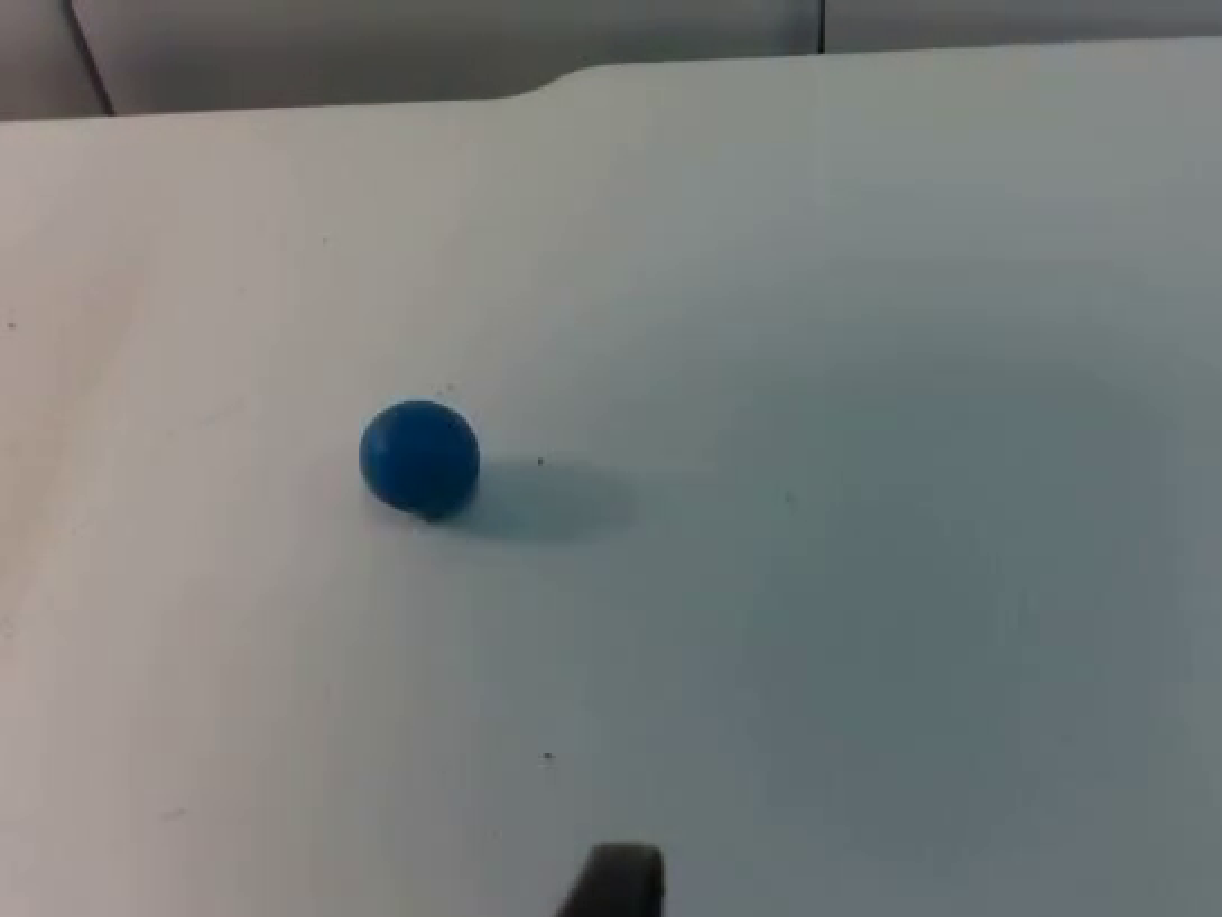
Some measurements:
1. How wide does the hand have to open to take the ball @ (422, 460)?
about 4.3cm
